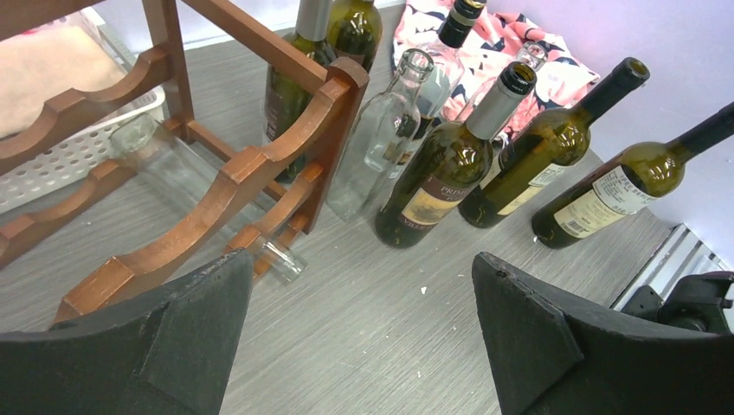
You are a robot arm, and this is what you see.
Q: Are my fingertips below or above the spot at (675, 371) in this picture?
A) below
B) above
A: B
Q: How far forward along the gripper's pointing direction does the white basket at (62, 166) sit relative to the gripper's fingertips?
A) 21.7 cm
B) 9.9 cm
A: A
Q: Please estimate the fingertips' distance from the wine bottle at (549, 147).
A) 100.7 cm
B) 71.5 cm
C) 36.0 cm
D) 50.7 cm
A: C
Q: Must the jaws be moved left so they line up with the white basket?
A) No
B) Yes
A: B
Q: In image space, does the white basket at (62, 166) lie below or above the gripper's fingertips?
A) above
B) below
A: A
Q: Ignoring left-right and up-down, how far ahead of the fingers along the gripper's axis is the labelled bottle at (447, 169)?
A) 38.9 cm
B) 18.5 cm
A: B
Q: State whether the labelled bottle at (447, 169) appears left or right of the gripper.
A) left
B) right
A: B
